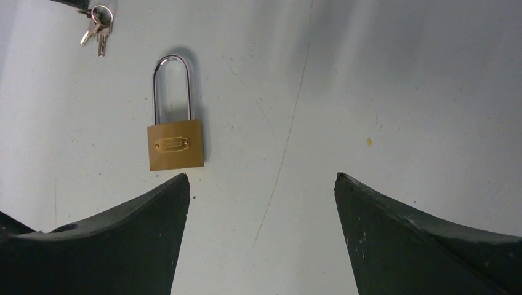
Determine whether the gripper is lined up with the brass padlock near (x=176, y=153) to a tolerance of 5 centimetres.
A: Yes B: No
B: No
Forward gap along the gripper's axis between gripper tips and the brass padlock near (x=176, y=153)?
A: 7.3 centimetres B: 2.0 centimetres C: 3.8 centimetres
A: 7.3 centimetres
